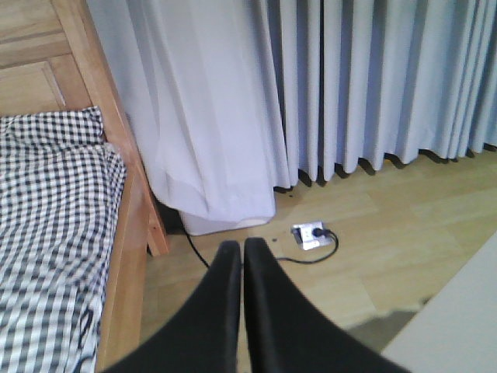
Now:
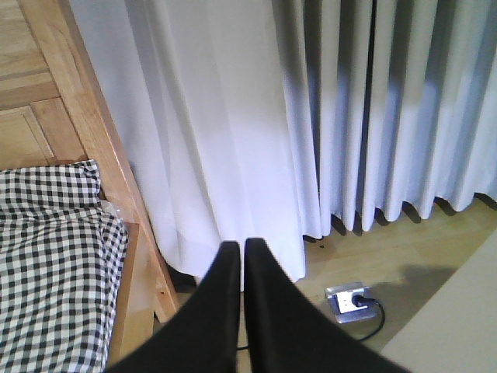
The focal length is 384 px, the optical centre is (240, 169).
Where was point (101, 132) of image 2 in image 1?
[103, 83]
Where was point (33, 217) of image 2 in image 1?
[50, 150]
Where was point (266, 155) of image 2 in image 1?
[238, 107]
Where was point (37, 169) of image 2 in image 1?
[52, 114]
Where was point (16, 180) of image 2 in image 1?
[36, 121]
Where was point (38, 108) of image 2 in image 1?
[54, 62]
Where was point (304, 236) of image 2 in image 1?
[276, 187]
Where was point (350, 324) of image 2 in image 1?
[311, 250]
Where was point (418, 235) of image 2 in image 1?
[372, 184]
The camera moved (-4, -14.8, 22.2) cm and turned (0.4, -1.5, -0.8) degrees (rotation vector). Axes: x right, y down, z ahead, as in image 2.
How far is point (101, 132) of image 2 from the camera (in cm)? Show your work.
In image 1: (103, 83)
Lens distortion: small
Corrected for the turn = (103, 83) rotated by (-0.4, 1.5, 0.8) degrees = (116, 85)
Shift in y = 85 - 132 = -47 px
Pixels from centre = 85 - 169 = -84 px
Depth = (focal length * move down - pixels from centre * move ahead) / shift = (384 * (-14.8) - (-84) * 22.2) / (-47) = (-5683.2 - (-1864.8)) / (-47) = -3818.4 / (-47) = 81.2 cm
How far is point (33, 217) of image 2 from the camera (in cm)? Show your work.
In image 1: (50, 150)
Lens distortion: small
Corrected for the turn = (50, 150) rotated by (-0.4, 1.5, 0.8) degrees = (63, 150)
Shift in y = 150 - 217 = -67 px
Pixels from centre = 150 - 169 = -19 px
Depth = (focal length * move down - pixels from centre * move ahead) / shift = (384 * (-14.8) - (-19) * 22.2) / (-67) = (-5683.2 - (-421.8)) / (-67) = -5261.4 / (-67) = 78.5 cm
